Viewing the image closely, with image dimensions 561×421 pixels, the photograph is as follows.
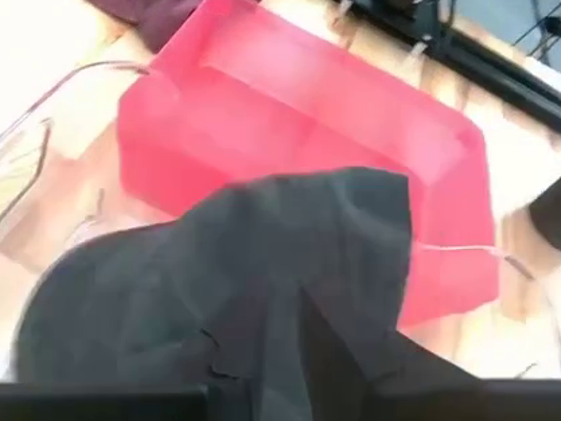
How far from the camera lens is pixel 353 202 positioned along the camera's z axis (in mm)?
170

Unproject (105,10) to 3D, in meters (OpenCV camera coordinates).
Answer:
(-0.157, -0.180, 0.380)

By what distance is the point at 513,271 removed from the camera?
40.8cm

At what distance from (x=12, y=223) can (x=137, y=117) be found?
0.327 ft

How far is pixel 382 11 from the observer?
0.557 metres

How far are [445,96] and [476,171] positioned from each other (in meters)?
0.217

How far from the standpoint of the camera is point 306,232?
0.529 feet

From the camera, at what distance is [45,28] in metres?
0.341

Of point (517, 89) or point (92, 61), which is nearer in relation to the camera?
point (92, 61)

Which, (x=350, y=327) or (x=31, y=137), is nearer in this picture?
(x=350, y=327)

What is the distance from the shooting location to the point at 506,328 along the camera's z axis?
36.1cm

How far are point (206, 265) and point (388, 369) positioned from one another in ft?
0.338

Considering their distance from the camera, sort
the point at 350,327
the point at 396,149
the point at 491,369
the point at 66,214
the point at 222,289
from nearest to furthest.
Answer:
the point at 350,327 → the point at 222,289 → the point at 66,214 → the point at 491,369 → the point at 396,149

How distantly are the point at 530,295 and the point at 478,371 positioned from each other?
11.4cm

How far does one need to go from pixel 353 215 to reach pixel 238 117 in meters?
0.231

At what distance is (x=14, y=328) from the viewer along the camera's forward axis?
0.212 metres

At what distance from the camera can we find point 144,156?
24.8cm

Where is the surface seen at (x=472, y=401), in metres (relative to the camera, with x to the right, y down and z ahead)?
(0.018, 0.018, 0.041)

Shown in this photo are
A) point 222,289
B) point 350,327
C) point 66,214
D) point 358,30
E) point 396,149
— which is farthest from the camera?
point 358,30

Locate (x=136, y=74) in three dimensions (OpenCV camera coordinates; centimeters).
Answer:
(-12.0, -11.3, 35.5)

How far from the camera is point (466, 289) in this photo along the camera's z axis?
0.940 ft

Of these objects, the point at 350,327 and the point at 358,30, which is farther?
the point at 358,30

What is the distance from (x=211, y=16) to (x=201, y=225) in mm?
248
